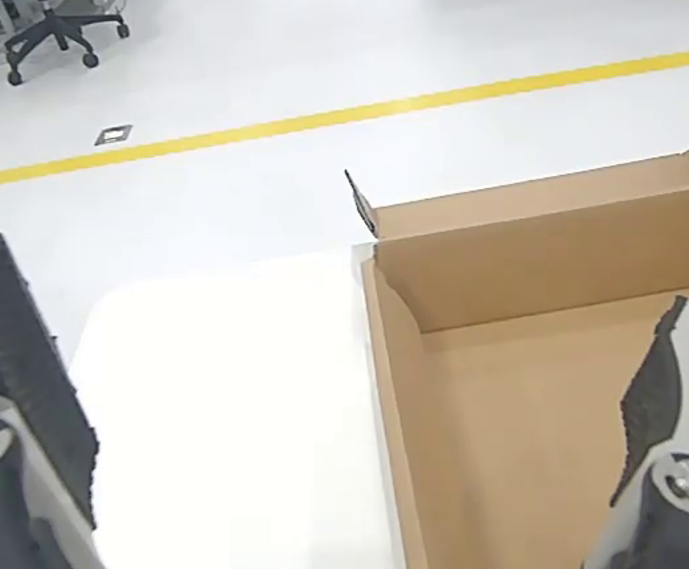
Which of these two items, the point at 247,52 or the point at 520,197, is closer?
the point at 520,197

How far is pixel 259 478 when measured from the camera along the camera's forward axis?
0.355 m

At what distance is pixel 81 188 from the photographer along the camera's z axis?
6.624ft

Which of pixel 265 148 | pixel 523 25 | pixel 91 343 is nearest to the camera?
pixel 91 343

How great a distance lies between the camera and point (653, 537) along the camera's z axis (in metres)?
0.076

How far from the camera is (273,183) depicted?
1852 millimetres

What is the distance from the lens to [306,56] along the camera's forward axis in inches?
97.42

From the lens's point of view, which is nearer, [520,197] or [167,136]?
[520,197]

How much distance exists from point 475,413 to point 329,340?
11.3 centimetres

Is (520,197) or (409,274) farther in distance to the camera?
(520,197)

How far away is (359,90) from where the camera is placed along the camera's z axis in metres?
2.191

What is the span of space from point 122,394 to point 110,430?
1.11 inches

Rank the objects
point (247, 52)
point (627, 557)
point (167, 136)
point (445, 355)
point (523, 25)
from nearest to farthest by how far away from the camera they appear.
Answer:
1. point (627, 557)
2. point (445, 355)
3. point (167, 136)
4. point (523, 25)
5. point (247, 52)

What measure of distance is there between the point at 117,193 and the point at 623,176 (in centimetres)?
168.5

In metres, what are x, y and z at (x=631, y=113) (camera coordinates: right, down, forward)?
(0.836, -0.499, 1.827)

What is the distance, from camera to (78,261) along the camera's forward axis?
5.733 ft

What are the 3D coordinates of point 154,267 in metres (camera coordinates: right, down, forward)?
(-0.504, -0.044, 1.667)

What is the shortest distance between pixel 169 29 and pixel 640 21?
6.724 feet

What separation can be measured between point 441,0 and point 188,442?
2655 mm

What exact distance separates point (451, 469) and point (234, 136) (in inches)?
75.72

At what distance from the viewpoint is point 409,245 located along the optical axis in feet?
1.270

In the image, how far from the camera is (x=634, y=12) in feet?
7.500

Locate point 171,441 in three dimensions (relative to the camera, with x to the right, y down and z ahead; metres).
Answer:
(-0.105, 0.095, 0.382)
